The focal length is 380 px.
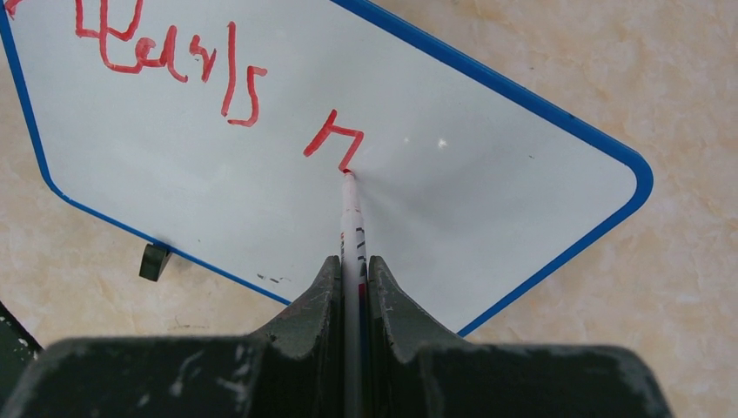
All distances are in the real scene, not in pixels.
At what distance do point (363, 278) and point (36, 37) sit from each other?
196 mm

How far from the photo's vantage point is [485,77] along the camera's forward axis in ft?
0.470

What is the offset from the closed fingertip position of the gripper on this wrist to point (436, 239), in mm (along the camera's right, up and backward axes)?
(41, 5, -59)

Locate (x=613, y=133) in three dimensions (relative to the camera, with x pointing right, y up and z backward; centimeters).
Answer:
(21.7, 6.9, -33.1)

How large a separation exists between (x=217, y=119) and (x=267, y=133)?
0.087ft

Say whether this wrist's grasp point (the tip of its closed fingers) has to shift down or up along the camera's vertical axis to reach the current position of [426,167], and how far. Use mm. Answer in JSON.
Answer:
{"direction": "up", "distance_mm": 41}

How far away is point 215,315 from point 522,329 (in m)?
0.260

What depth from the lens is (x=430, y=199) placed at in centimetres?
19.1

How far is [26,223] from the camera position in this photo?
11.48 inches

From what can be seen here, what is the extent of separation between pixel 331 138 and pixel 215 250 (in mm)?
134

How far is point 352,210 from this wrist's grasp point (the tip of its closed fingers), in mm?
25

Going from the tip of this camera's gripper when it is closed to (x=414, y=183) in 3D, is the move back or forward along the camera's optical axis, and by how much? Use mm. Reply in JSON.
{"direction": "forward", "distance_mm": 37}

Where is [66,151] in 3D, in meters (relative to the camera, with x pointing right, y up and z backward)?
(-0.182, 0.036, -0.224)

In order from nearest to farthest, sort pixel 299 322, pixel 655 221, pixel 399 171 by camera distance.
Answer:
pixel 299 322 → pixel 399 171 → pixel 655 221

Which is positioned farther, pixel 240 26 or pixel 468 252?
pixel 468 252

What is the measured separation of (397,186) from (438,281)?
2.86 inches

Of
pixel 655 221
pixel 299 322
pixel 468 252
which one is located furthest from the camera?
pixel 655 221

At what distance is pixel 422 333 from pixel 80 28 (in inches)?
7.86

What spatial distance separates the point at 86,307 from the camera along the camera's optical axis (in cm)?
29.6

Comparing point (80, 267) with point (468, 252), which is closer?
point (468, 252)

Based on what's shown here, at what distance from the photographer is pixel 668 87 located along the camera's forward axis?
335mm

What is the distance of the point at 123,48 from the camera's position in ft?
0.557

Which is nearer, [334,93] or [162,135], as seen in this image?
[334,93]

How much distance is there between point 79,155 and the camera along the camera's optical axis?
224 mm

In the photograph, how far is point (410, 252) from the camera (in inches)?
8.61

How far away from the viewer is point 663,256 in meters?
0.336

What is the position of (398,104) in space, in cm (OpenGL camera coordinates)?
(1.2, 4.6, -16.1)
